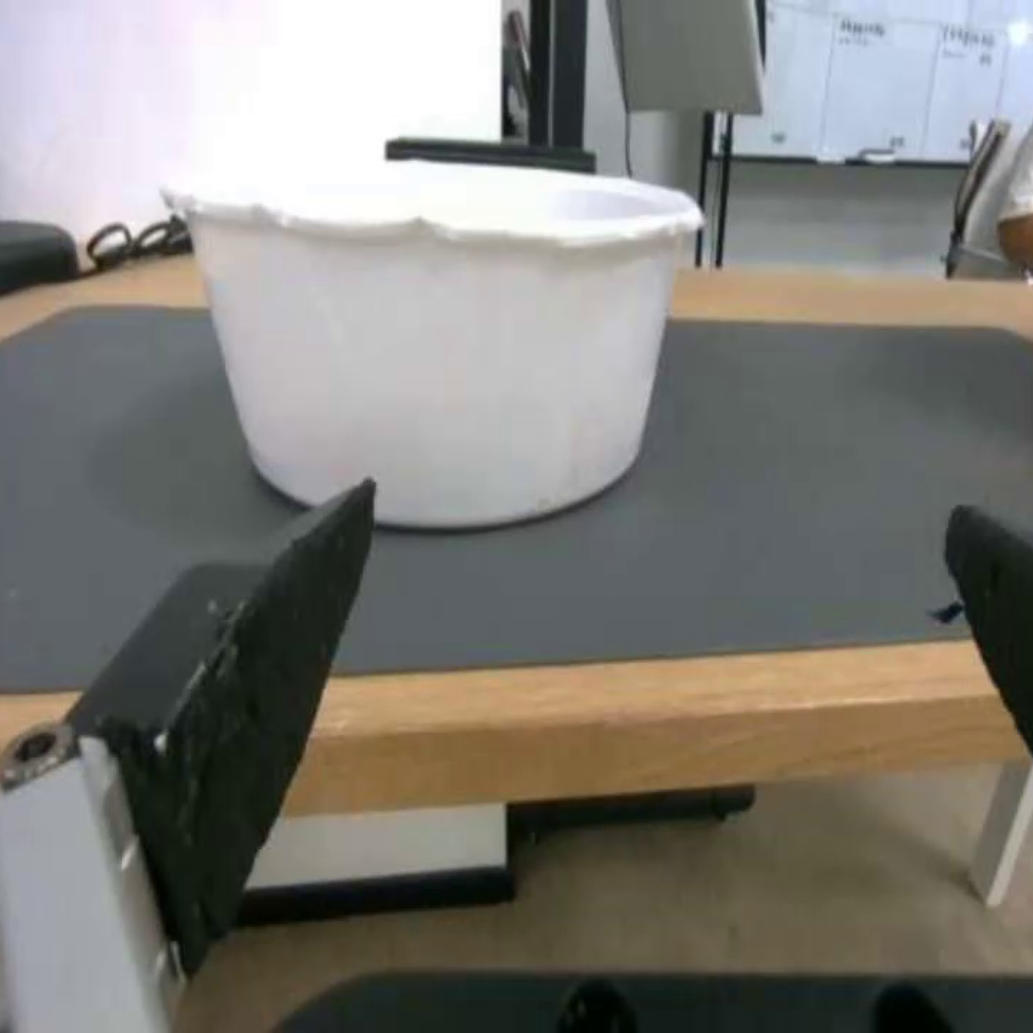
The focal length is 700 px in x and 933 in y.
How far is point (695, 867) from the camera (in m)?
1.209
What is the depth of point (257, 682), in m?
0.088
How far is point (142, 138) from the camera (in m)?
0.725
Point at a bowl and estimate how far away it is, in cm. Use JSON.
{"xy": [439, 346], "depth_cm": 25.9}
